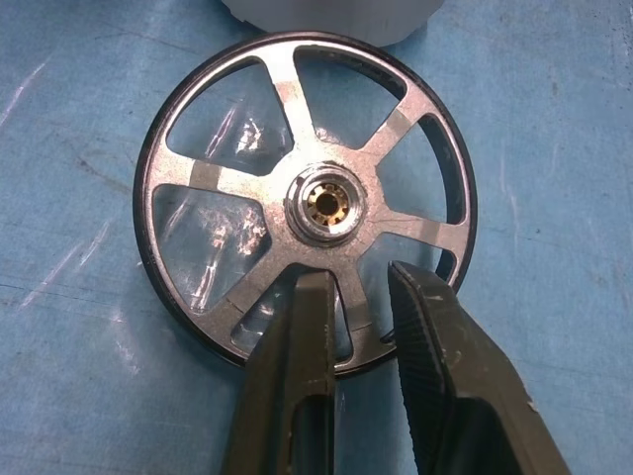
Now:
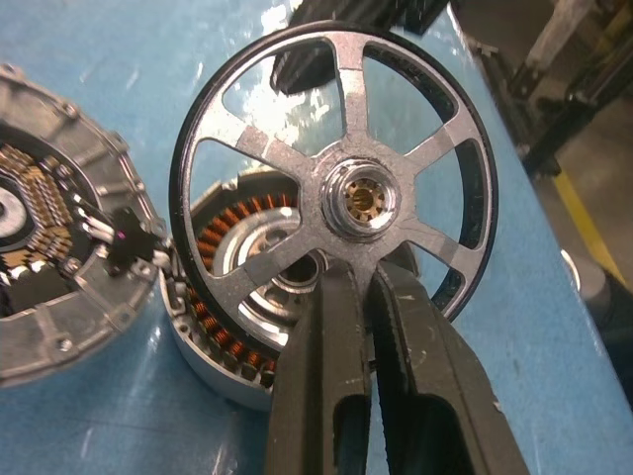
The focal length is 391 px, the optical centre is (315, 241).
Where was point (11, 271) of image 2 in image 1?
out of view
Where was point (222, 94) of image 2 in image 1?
moved
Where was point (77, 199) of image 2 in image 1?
out of view
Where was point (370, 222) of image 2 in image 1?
moved
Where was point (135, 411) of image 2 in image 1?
[163, 29]
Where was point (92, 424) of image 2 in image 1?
[122, 29]
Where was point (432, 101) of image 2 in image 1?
on the gripper
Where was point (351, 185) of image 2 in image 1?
moved
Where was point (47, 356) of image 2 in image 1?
out of view
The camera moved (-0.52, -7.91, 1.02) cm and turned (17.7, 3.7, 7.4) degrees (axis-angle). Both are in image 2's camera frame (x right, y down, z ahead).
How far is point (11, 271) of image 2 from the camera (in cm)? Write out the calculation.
Same point in image 1: out of view, so can't triangulate
Depth ≈ 10.1 cm
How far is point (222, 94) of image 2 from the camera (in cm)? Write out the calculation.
Same point in image 1: it moved, so can't triangulate
Depth ≈ 8.9 cm
